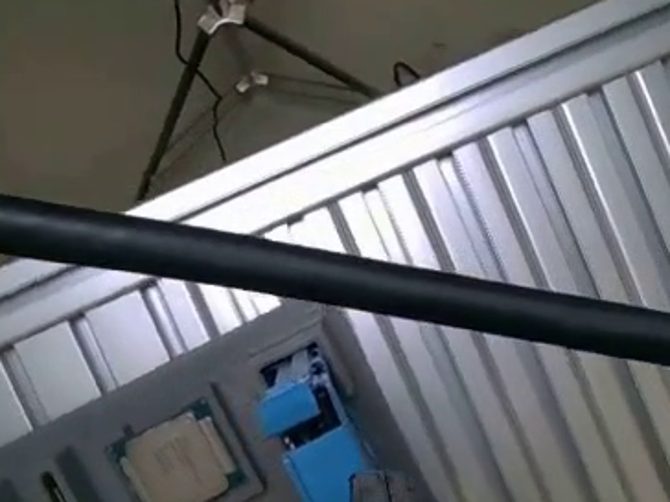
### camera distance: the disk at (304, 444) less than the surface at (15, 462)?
yep

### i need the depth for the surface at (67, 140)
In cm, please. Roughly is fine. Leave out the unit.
122

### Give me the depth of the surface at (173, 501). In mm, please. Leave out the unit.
338

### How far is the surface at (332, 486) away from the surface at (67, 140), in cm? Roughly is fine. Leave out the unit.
114

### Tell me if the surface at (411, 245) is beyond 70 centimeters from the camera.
nope

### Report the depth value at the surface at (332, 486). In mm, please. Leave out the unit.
196

